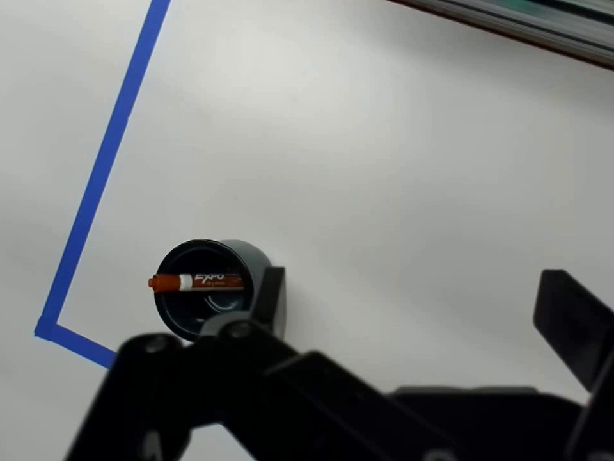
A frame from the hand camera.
Camera-to-marker located at (210, 282) range in centimeters?
48.4cm.
What depth would a depth sensor at the camera report for the surface at (127, 289) in centimeters?
58.5cm.
Checking: how far is the surface at (434, 358) from the white table located at (389, 161) in centimeters?
22.1cm.
